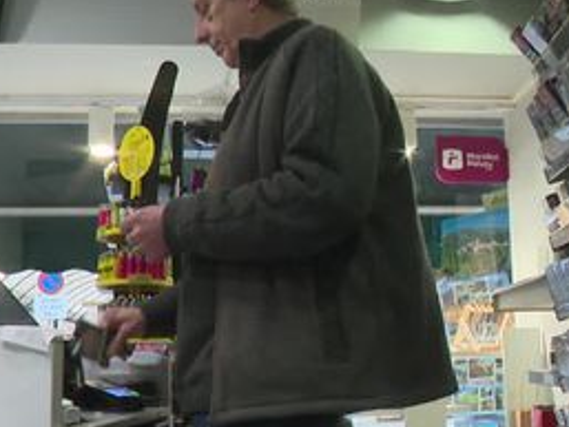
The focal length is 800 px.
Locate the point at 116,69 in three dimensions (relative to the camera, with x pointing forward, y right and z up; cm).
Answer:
(369, -75, 64)

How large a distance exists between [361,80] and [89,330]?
77 centimetres

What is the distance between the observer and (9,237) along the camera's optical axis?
17.7 ft

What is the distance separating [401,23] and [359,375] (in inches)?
102

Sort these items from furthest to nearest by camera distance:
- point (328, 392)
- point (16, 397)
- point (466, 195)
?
point (466, 195) > point (16, 397) > point (328, 392)

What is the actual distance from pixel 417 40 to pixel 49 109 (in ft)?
6.06

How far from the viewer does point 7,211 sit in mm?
4987

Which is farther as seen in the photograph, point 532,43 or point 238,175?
point 532,43

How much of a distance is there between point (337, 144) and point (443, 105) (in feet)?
9.62

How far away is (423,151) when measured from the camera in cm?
479

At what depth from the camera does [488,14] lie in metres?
3.53

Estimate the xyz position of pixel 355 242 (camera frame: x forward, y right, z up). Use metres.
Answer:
(1.27, 0.12, -0.05)

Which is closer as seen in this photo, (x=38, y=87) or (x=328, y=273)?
(x=328, y=273)

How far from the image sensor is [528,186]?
369 cm

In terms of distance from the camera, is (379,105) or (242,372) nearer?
(242,372)

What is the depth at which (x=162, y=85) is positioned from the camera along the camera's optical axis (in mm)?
1975

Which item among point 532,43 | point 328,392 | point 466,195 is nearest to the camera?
point 328,392

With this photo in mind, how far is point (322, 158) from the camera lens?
1.20 metres

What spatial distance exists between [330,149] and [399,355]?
0.34m

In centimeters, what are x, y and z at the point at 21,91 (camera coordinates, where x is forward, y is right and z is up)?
(395, -125, 58)

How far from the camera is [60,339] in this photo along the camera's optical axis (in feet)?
4.71

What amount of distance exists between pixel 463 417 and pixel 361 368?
2742 mm

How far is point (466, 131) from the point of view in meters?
4.36
